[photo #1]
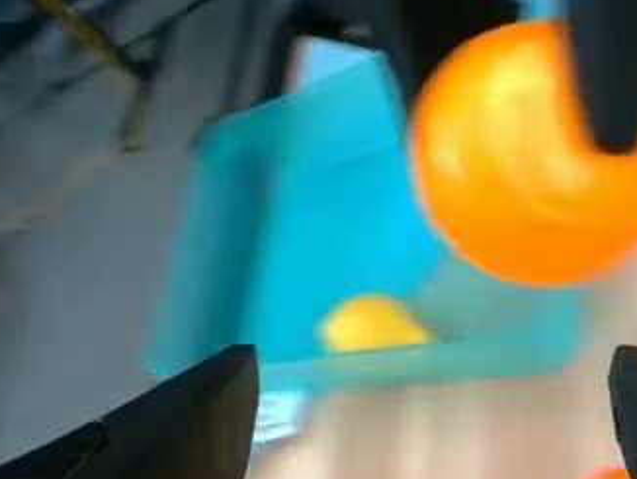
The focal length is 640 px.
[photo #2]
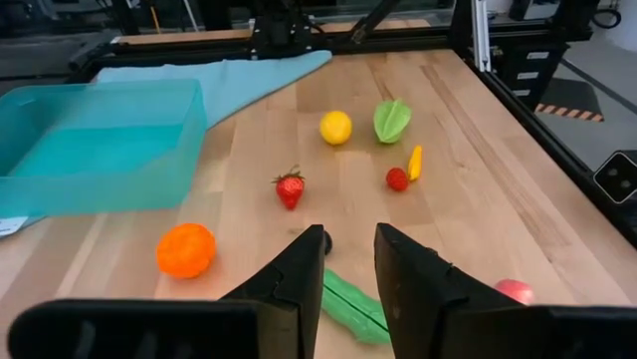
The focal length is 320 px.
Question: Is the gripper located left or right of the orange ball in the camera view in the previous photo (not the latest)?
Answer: left

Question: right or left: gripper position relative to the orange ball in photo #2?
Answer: right

